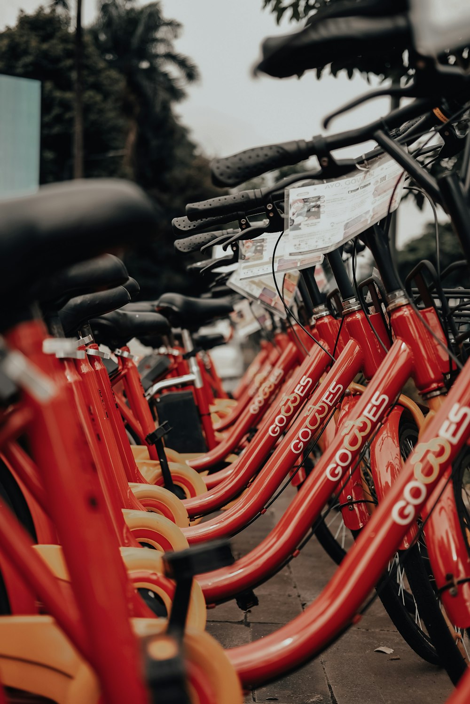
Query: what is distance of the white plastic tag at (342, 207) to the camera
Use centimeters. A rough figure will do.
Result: about 143 centimeters
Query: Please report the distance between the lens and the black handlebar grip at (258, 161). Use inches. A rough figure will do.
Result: about 47 inches
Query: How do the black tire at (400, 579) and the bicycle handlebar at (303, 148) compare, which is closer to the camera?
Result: the bicycle handlebar
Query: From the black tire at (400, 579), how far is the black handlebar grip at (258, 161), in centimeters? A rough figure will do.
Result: about 73 centimeters
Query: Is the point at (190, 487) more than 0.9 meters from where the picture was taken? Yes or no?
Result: yes
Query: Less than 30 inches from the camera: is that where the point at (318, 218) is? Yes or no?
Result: no
